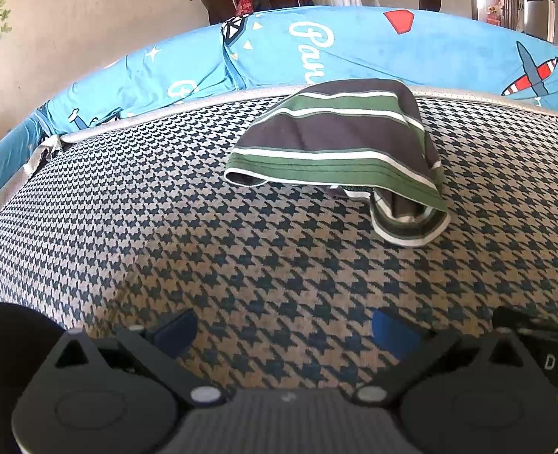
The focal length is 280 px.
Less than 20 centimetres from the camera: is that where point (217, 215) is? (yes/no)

no

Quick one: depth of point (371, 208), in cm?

Around 23.4 centimetres.

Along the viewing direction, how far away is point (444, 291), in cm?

Somewhere near 17.8 centimetres.

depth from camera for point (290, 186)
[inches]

The depth is 12.0 inches.

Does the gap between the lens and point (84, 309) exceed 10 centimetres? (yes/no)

yes

